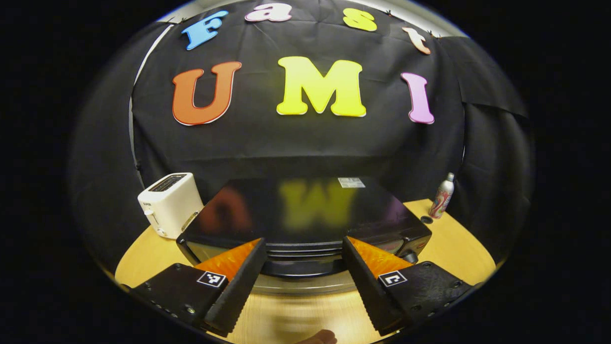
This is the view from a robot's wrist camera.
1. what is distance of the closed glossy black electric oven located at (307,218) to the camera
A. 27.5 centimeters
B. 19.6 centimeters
B
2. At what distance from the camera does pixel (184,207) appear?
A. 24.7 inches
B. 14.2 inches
B
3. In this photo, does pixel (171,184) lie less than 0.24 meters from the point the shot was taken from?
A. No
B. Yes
A
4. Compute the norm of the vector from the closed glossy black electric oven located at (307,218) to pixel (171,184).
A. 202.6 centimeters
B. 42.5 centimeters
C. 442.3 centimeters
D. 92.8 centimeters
B
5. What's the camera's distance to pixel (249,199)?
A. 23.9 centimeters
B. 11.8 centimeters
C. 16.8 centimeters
A
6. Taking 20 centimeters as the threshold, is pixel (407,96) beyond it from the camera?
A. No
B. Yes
B
